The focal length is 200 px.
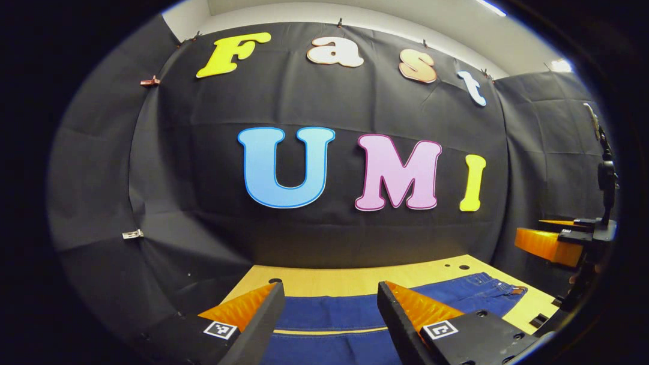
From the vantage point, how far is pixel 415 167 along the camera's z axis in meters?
0.701

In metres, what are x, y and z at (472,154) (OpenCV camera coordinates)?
(0.717, -0.174, 0.730)

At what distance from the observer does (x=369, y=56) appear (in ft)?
2.082

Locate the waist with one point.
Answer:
(496, 287)

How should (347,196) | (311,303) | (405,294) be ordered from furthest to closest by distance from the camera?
(347,196), (311,303), (405,294)

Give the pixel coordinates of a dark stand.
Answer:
(604,176)

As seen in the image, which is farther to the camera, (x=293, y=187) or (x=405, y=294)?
(x=293, y=187)

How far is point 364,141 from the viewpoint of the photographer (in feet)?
2.213

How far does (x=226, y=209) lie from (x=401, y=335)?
2.361ft

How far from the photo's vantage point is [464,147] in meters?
0.722

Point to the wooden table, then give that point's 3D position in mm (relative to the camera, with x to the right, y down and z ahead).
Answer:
[337, 275], at (51, 444, 719)

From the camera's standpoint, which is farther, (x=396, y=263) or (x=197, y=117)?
(x=396, y=263)

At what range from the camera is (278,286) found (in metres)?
0.131

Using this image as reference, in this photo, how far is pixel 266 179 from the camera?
2.105 feet

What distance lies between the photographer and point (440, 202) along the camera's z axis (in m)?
0.745

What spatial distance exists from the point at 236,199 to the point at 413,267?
0.858m

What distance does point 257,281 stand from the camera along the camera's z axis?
2.047 feet

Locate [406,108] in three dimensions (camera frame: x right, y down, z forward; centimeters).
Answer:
(32.8, -34.6, 67.9)

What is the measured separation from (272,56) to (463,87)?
93.3cm

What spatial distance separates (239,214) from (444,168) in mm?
874
